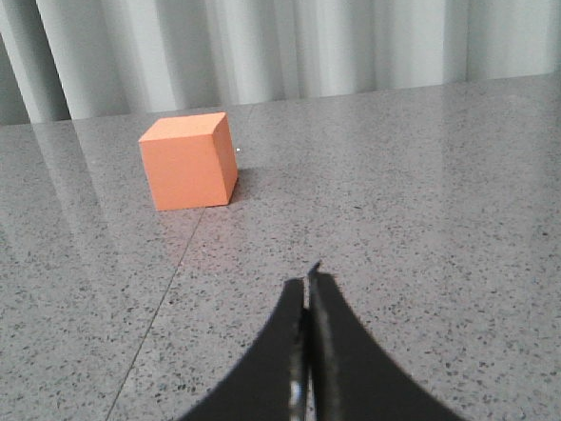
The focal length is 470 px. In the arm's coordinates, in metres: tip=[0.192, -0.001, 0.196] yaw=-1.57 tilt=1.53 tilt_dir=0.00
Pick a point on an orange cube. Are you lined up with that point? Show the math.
Orange cube: at (186, 150)
Spot straight below the gripper: below the image
Offset right in the image ~ -0.097 m
Offset up in the image ~ 0.254 m
Image right, in the arm's axes = (cos(yaw), sin(yaw)) = (cos(-1.57), sin(-1.57)) = (0.001, -1.000)
Image up, in the arm's axes = (-sin(yaw), cos(yaw)) = (1.000, 0.001)
Move = offset right * image right + offset up * image up = -0.097 * (0.001, -1.000) + 0.254 * (1.000, 0.001) = (0.254, 0.097) m
Goal = tip + move = (0.192, -0.001) + (0.254, 0.097) = (0.446, 0.096) m
Distance to move = sqrt(0.254**2 + 0.097**2) = 0.272 m
Lined up (within 0.02 m)? 0.272 >= 0.02, so no
